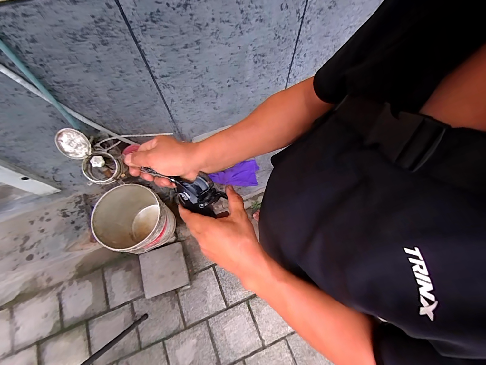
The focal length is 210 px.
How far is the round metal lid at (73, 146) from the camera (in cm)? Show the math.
Edges: (55, 144), (91, 144)
Real size ≈ 13.2 cm
Size in the image = 91 − 55 = 36 px
Depth = focal length × real size ÷ size in the image = 210 × 13.2 ÷ 36 = 77.0 cm
